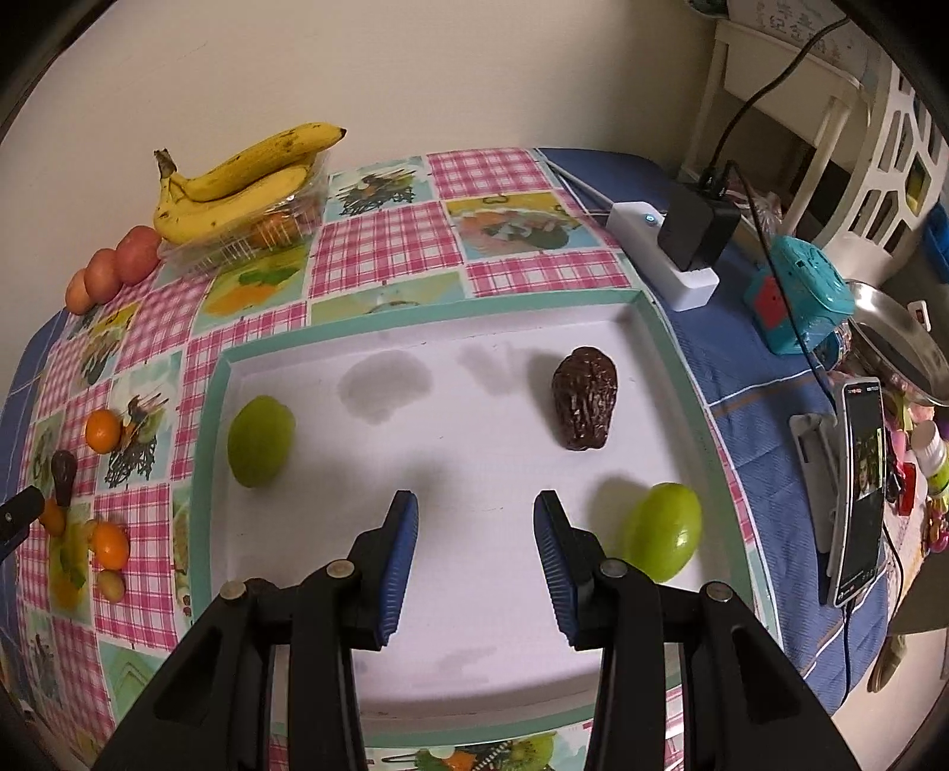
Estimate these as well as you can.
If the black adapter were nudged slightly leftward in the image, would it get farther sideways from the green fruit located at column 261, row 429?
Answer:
no
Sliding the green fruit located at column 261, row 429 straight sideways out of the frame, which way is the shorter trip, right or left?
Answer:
left
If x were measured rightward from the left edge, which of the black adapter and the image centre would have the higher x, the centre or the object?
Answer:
the object
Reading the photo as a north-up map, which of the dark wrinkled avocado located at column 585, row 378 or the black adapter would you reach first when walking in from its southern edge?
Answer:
the dark wrinkled avocado
